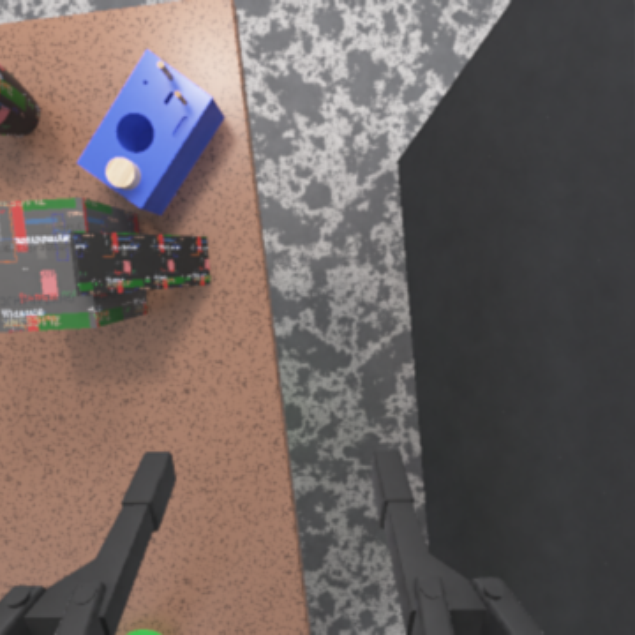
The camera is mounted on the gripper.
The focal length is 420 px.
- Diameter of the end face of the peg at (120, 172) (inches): 1.1
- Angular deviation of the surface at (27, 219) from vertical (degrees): 90
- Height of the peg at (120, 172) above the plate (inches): 0.6
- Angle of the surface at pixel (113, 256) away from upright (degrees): 32
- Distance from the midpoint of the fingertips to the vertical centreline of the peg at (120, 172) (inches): 9.7
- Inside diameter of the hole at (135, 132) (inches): 1.6
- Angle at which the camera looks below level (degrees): 83
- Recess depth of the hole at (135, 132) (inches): 1.9
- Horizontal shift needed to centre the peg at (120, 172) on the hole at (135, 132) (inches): 1.7
